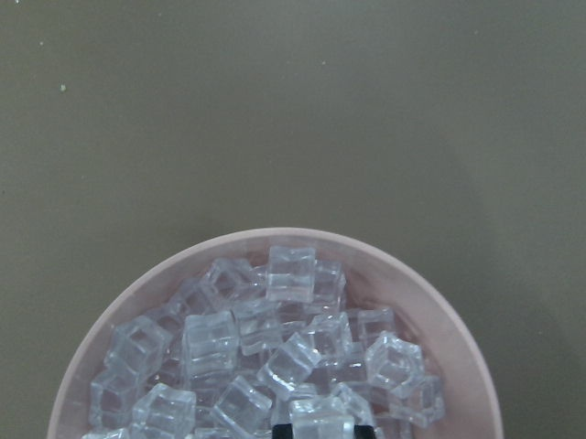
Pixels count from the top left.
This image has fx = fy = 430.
Q: Say the depth of the surface at (381, 374).
A: That's 21.8 centimeters.
Q: Camera-to-surface at (60, 406) range?
A: It's roughly 18.1 centimeters from the lens.
Q: depth from camera for the surface at (358, 161)
A: 29.6 centimeters or so.
Q: Please tell me the depth of the surface at (25, 261) as seen from the camera.
A: About 27.6 centimeters from the camera.
